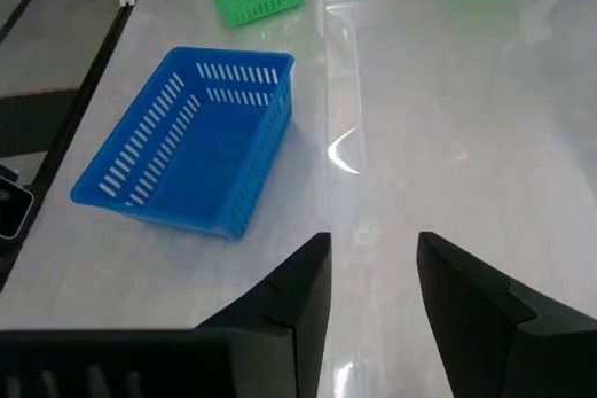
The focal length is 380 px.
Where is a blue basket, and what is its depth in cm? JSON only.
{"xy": [186, 140], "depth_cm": 32.8}
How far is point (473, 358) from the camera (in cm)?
7.2
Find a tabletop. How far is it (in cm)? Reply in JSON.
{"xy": [501, 157], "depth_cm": 28.8}
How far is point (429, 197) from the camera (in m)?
0.28
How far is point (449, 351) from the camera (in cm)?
8.4
